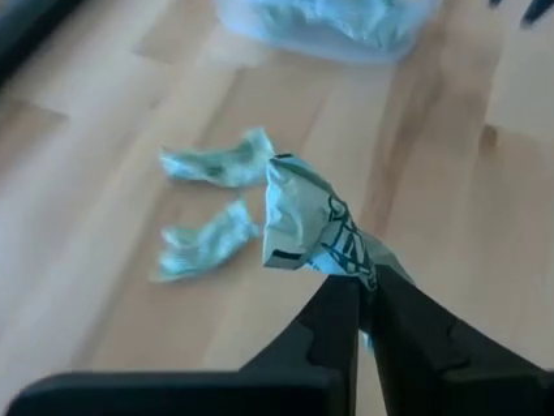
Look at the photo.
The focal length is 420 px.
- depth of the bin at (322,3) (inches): 8.7
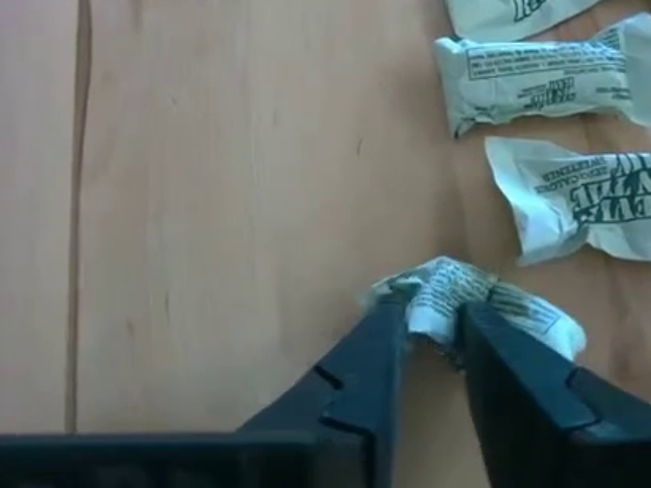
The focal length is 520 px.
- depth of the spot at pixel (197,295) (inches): 4.5
